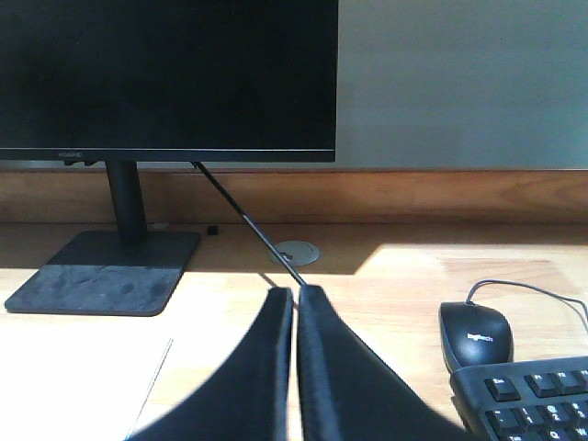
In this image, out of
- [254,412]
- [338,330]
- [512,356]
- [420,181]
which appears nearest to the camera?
[254,412]

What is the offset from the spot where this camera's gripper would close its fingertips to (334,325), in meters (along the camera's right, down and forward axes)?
(0.008, -0.005, -0.025)

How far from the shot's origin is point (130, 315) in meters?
0.487

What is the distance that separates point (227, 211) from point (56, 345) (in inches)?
12.14

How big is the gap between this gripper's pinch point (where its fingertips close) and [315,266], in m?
0.455

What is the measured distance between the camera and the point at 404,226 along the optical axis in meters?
0.660

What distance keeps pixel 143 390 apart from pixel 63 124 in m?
0.280

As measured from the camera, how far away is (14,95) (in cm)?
46.7

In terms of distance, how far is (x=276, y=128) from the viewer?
0.450m

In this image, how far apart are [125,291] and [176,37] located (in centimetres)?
28.5

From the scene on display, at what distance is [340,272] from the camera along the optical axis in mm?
559

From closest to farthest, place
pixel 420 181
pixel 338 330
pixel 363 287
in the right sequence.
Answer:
pixel 338 330, pixel 363 287, pixel 420 181

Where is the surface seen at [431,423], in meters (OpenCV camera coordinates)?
(0.019, 0.030, 0.063)

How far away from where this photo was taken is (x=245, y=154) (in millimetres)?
463

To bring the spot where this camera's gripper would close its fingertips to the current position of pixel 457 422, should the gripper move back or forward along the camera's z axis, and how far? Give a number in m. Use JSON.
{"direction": "forward", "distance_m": 0.226}

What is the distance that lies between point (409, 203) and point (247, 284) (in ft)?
0.891

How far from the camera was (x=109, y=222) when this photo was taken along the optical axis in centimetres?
70.7

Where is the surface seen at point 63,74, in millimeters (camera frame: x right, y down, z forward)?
(-230, -131, 454)

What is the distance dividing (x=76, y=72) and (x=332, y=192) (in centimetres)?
35.8

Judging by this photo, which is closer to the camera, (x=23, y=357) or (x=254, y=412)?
(x=254, y=412)

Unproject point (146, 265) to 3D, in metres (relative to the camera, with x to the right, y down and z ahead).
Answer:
(-0.188, 0.074, 0.575)

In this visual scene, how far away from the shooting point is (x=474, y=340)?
40.6cm

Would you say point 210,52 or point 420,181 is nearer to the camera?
point 210,52

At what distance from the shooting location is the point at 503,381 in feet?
1.113

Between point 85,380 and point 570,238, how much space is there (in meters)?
0.596

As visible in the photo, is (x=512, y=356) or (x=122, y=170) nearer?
(x=512, y=356)

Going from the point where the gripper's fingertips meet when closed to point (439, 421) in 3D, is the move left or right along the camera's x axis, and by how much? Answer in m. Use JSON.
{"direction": "right", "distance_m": 0.020}
